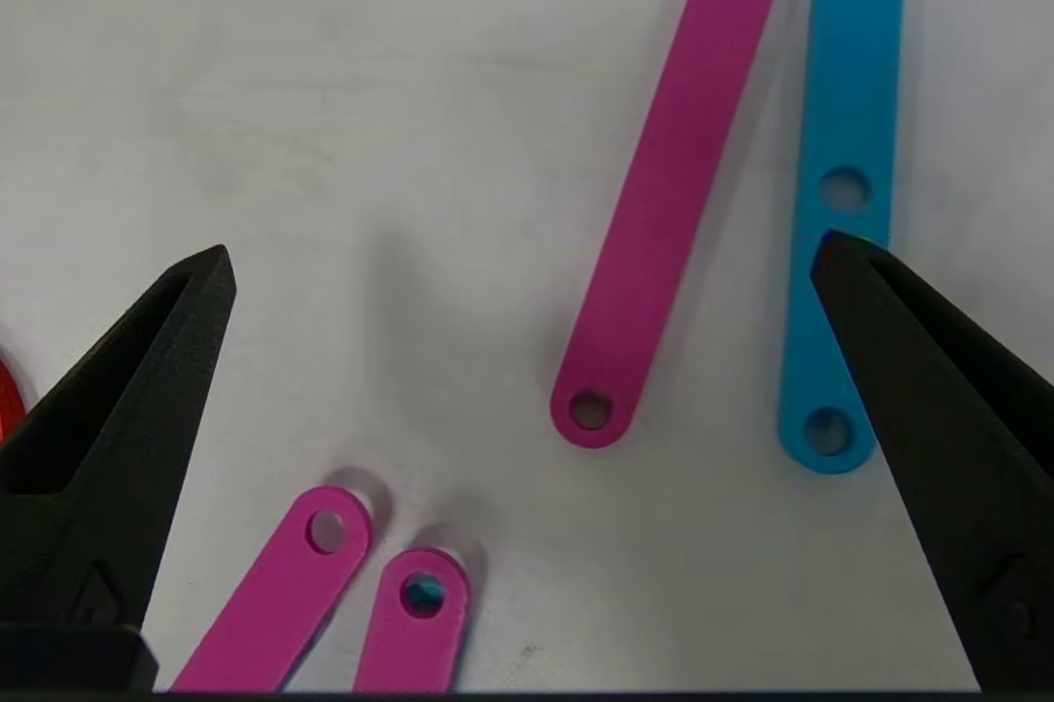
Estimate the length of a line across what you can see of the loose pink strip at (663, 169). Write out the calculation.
Actual size: about 1.8 cm
Endpoints: (632, 158), (711, 186)
Size in the image = sqrt((711 - 632)^2 + (186 - 158)^2) = 84 px
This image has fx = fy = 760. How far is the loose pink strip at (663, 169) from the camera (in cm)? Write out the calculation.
Depth = focal length * actual size / size in the image = 760 * 1.8 / 84 = 16.3 cm
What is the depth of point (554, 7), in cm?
18.4
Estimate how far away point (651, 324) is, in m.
0.160
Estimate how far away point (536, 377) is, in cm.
17.1
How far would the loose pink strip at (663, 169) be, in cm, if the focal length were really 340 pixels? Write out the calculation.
Depth = focal length * actual size / size in the image = 340 * 1.8 / 84 = 7.3 cm
